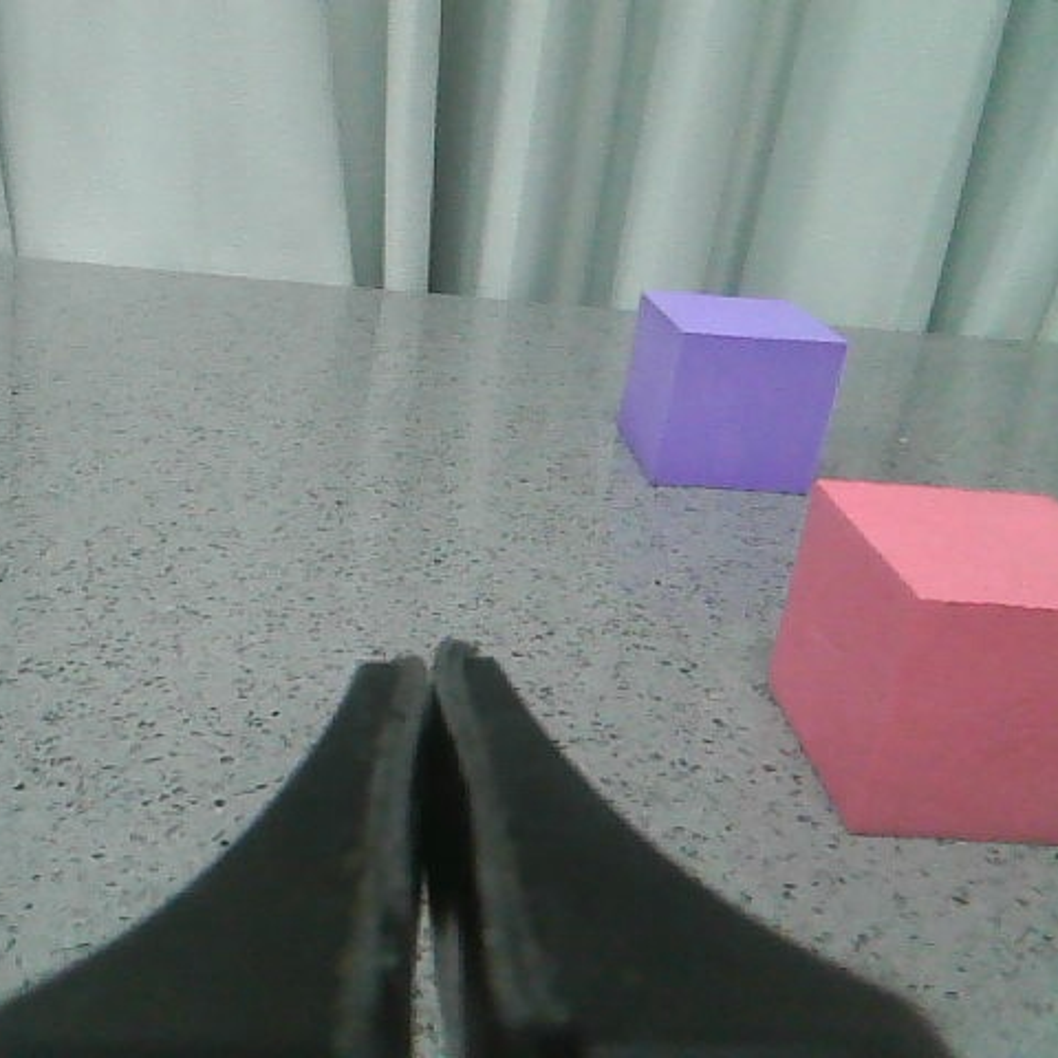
> When the purple cube at 735,375 is moved over to the pink-red cube at 948,666, does it end up farther from the camera or closer to it?
Closer.
> Based on the photo, is the purple cube at 735,375 too wide to grip with fingers that open to 20 cm? (yes/no)
No.
> With respect to the picture, does the pink-red cube at 948,666 head down or up to reach the purple cube at 735,375?
Up.
